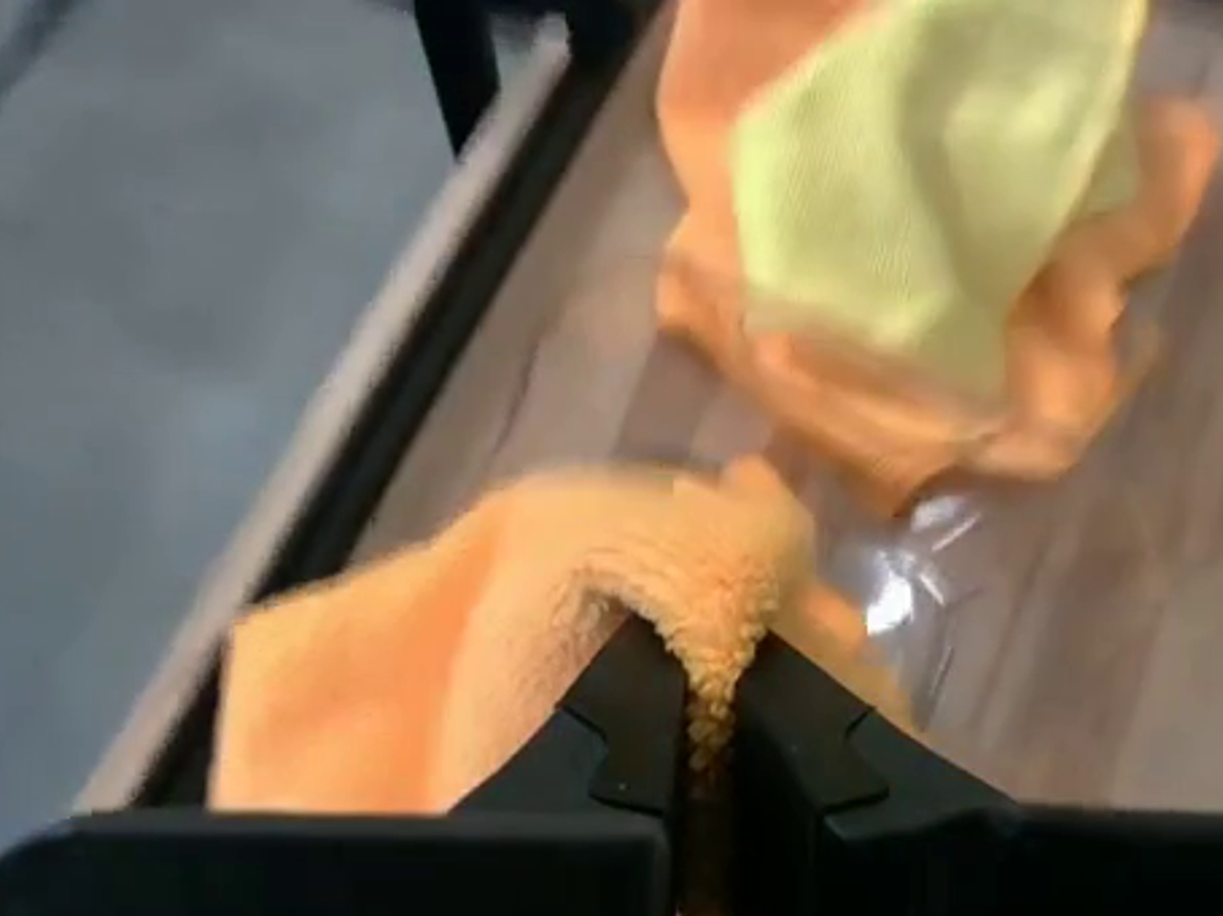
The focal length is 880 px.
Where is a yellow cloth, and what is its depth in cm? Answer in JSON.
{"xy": [928, 149], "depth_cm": 28.8}
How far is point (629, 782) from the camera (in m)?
0.063
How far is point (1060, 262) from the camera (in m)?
0.306
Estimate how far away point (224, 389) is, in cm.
126.5
